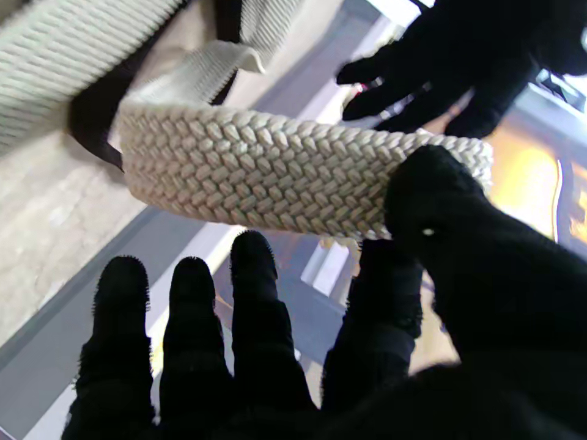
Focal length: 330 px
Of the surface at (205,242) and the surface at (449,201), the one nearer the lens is the surface at (449,201).
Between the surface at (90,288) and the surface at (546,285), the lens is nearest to the surface at (546,285).
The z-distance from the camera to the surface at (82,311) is 36.5 cm.
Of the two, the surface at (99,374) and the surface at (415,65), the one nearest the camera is the surface at (99,374).
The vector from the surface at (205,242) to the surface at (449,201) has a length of 41.2 cm.
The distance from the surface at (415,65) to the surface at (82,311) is 41.2 cm.
